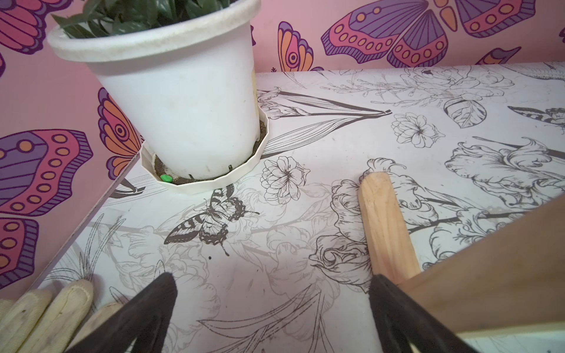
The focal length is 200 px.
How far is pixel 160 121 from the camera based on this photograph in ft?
0.503

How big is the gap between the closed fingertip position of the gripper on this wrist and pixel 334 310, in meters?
0.074

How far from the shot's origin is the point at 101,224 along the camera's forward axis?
0.206 m

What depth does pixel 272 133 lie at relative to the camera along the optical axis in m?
0.269

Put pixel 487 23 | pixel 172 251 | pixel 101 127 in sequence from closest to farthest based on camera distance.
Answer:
1. pixel 172 251
2. pixel 101 127
3. pixel 487 23

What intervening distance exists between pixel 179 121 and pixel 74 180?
0.699 ft

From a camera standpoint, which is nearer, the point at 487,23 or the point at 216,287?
the point at 216,287

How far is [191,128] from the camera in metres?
0.160

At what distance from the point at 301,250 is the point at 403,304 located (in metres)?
0.100

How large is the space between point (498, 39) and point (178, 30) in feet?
1.606

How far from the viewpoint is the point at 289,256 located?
0.544 ft

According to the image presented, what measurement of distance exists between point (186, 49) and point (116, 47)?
37 millimetres

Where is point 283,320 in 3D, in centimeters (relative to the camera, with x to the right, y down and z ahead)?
(0.7, 9.8, 13.9)

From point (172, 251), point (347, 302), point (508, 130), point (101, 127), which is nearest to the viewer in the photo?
point (347, 302)

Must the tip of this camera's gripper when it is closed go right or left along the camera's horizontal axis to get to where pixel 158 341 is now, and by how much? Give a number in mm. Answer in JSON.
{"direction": "left", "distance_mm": 48}

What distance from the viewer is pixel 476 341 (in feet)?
0.406

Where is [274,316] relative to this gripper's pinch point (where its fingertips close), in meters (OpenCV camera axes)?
(0.001, 0.046, 0.046)

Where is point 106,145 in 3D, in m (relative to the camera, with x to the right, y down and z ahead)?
(-0.245, -0.038, 0.290)

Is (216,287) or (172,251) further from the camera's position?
(172,251)

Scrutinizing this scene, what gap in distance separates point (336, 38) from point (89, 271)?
17.80 inches

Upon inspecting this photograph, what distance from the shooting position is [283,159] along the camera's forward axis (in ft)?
0.775

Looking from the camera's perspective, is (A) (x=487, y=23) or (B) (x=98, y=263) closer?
(B) (x=98, y=263)

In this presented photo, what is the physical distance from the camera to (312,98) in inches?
12.32

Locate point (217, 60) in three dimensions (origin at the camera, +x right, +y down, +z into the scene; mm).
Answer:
(-38, -72, 137)

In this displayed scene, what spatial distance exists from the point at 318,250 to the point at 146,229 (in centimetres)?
16.6

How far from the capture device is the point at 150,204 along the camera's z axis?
0.215 m

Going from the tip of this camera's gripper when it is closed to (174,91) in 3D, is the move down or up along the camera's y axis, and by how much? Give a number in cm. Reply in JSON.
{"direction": "up", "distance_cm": 10.3}
